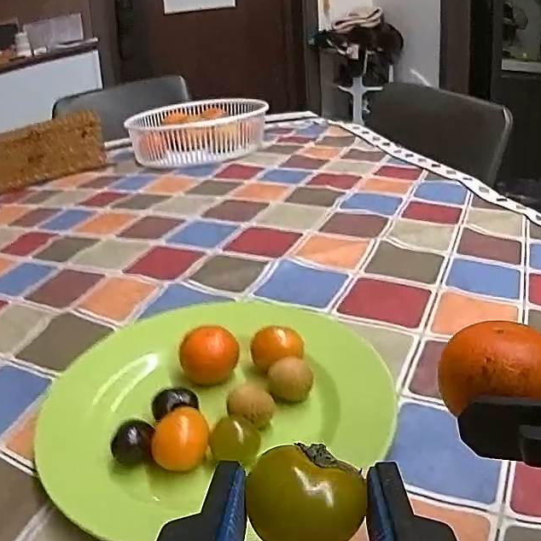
If the photo were read like a map with north at the top, which of the orange tomato at (209, 351) or the green tomato at (304, 501) would be further north?
the orange tomato
Is a leftward move in the image the correct choice for getting from the orange tomato at (209, 351) to the green tomato at (304, 501)?
no
In this photo, which way should my eyes move to go from the orange tomato at (209, 351) to the green tomato at (304, 501), right or left?
right
